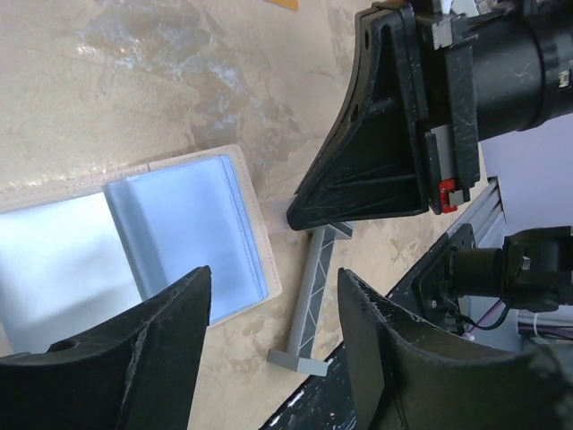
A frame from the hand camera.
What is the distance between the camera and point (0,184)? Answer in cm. 15.3
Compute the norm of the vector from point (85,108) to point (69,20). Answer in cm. 4.5
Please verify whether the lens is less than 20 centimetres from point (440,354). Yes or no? Yes.
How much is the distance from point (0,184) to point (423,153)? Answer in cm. 19.3
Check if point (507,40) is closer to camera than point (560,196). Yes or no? Yes.
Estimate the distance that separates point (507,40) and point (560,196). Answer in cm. 59.4
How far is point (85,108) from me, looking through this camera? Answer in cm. 17.9
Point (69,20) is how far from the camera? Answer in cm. 17.7
